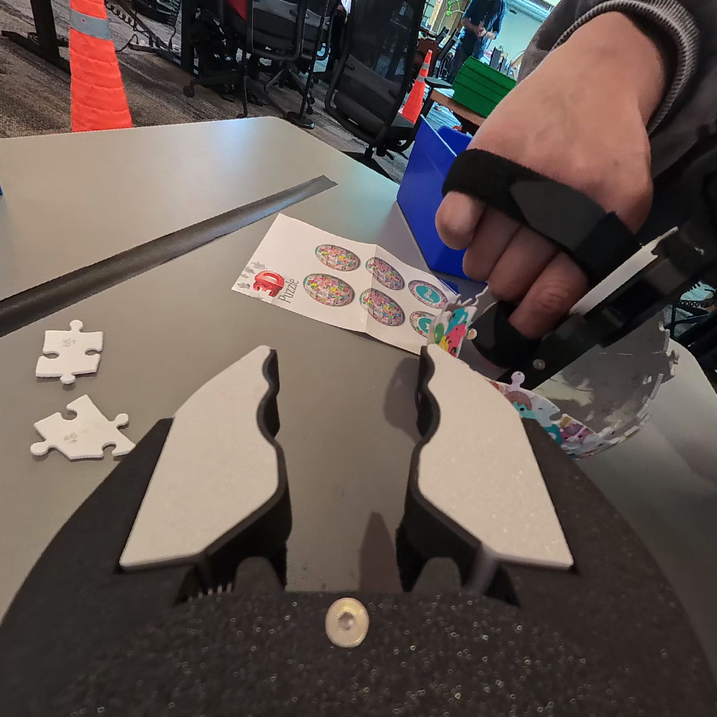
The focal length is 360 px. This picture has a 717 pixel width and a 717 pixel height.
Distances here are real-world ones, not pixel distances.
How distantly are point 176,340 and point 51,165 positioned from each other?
0.690 ft

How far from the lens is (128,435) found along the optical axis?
16.6cm

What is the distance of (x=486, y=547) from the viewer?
61 millimetres

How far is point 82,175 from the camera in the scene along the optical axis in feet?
0.969

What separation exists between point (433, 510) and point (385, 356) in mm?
213

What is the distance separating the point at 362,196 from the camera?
0.498 metres

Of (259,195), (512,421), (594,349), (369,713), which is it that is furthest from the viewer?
(259,195)

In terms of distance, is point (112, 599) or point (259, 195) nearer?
point (112, 599)

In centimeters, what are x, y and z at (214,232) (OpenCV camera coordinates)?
(-12.3, -10.5, 30.9)

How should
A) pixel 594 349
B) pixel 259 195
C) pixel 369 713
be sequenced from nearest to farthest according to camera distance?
1. pixel 369 713
2. pixel 594 349
3. pixel 259 195

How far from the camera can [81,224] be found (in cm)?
25.4

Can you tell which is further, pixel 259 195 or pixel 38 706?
pixel 259 195

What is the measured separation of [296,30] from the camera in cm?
246.3

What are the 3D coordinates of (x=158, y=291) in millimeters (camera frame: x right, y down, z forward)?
(-133, -43, 238)

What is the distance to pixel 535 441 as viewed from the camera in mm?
84

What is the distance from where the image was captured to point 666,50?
0.183m

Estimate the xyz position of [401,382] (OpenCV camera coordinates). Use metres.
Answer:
(0.032, 0.020, 0.265)

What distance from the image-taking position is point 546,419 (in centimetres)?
18.5

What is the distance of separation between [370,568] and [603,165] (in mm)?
210

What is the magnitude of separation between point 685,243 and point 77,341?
0.279 m

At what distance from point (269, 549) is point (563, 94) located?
22.4 centimetres

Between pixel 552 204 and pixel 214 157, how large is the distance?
1.272 ft
